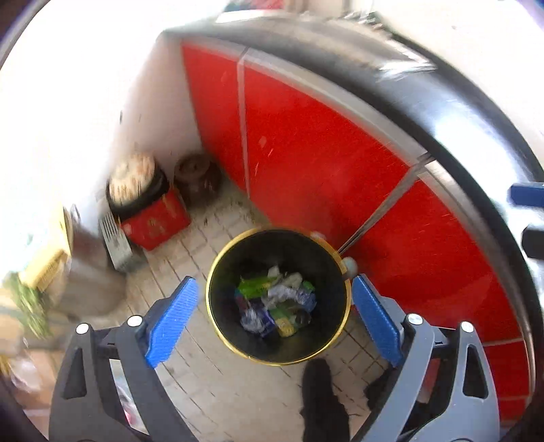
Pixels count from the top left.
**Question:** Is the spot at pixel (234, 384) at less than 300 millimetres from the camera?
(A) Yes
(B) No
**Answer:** B

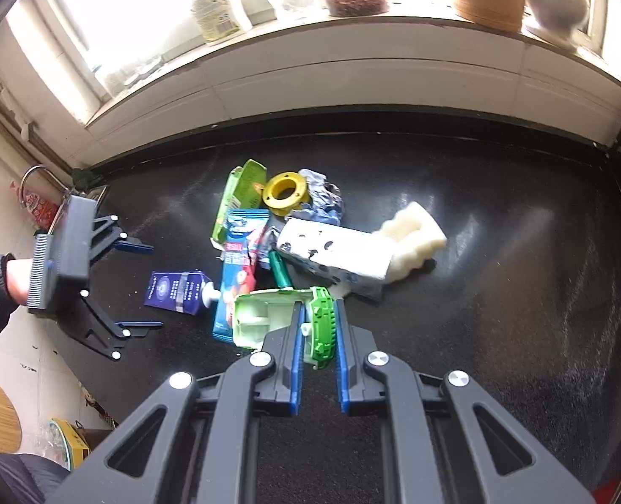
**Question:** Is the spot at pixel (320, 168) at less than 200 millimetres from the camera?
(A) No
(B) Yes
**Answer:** A

